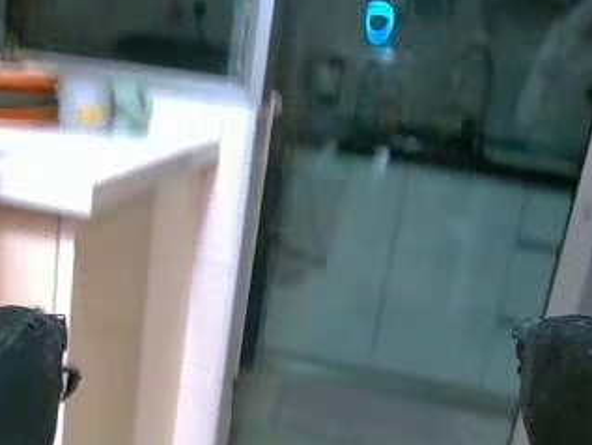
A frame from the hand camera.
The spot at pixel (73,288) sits 777 millimetres from the camera.
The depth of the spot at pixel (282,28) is 1323 millimetres.
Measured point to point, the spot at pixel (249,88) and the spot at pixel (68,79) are 297 millimetres apart.
